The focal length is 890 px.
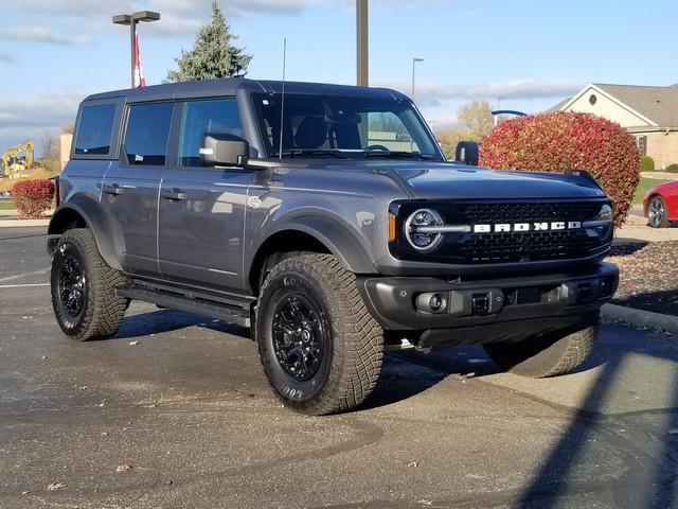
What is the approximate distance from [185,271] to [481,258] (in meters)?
2.33

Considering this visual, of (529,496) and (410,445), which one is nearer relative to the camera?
(529,496)

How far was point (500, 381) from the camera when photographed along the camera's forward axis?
20.5 ft

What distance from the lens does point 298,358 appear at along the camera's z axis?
210 inches

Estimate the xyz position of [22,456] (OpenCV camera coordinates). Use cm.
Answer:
(-160, 102, 448)

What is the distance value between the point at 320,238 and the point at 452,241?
768 mm

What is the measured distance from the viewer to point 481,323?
5.01 metres

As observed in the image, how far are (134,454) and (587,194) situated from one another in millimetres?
3061

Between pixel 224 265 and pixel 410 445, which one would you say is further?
pixel 224 265

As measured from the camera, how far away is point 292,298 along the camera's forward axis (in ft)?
17.4

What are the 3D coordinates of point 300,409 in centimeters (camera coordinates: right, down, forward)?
(-23, 92, 526)

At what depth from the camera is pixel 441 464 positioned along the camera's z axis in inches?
172

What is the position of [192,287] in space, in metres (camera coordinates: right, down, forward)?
(-1.06, 0.24, 6.43)

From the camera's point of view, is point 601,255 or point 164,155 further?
point 164,155

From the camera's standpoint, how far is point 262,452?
4.56 metres

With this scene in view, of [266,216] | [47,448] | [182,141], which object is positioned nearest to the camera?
[47,448]

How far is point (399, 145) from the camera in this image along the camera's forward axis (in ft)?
21.3

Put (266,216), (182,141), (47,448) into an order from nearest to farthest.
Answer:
(47,448)
(266,216)
(182,141)

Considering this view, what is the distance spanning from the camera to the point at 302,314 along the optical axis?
209 inches

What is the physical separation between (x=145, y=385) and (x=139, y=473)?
1.88m

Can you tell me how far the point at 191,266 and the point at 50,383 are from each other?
1.24 m

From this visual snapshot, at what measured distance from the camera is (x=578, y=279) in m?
5.32

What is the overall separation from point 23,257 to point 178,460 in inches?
450
